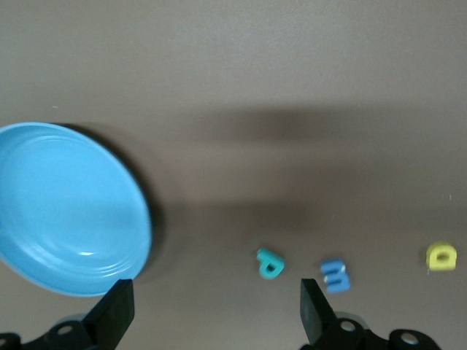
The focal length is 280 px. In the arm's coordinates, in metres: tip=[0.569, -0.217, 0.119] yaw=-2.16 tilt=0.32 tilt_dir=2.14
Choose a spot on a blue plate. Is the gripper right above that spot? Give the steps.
Blue plate: at (44, 189)
Where the gripper would land: (241, 194)
Error right in the picture ~ -0.215 m
Error up in the picture ~ -0.003 m
Picture right, in the arm's axes = (cos(yaw), sin(yaw)) = (cos(-2.16), sin(-2.16)) = (-0.556, -0.831)
Picture up, in the arm's axes = (-sin(yaw), cos(yaw)) = (0.831, -0.556)
Move = error right * picture right + error up * picture up = -0.215 * (-0.556, -0.831) + (-0.003) * (0.831, -0.556) = (0.117, 0.180) m
Goal = tip + move = (0.569, -0.217) + (0.117, 0.180) = (0.686, -0.037) m
Distance to move = sqrt(0.117**2 + 0.180**2) = 0.215 m
Lined up (within 0.02 m)? 0.215 >= 0.02, so no
